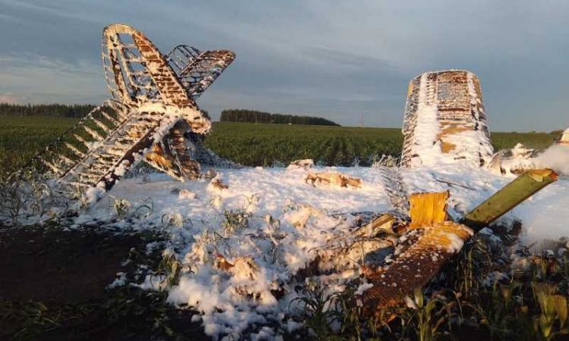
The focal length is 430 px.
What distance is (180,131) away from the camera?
7.64m

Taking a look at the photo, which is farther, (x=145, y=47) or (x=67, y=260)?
(x=145, y=47)

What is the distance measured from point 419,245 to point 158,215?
3.51 metres

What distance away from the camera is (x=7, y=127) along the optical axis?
100 ft

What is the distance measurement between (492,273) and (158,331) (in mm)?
2831

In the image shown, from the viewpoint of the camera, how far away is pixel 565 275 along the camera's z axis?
12.1ft

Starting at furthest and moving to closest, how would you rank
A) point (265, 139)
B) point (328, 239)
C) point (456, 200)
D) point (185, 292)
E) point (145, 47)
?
1. point (265, 139)
2. point (145, 47)
3. point (456, 200)
4. point (328, 239)
5. point (185, 292)

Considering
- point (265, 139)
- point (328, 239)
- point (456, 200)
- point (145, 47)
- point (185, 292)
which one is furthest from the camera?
point (265, 139)

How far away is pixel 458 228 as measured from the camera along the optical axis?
3646 millimetres

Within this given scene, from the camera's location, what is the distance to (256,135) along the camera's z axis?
3019 centimetres

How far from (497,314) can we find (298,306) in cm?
140

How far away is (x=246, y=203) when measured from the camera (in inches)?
244

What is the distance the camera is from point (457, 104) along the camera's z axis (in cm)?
977

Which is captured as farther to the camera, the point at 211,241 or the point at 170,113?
the point at 170,113

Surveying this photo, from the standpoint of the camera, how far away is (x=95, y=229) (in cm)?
525

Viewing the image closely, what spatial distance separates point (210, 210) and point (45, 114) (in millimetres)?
74973

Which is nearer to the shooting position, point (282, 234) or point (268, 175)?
point (282, 234)

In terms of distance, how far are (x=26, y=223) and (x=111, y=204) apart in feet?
3.50

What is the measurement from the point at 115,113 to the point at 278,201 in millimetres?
3767

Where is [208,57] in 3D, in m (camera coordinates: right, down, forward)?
(-1.54, -2.28, 8.72)

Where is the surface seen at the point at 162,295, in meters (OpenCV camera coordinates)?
(-1.00, 1.02, 3.53)

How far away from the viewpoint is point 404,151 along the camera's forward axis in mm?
9125

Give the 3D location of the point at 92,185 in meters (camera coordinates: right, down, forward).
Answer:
(-2.77, 0.21, 6.24)
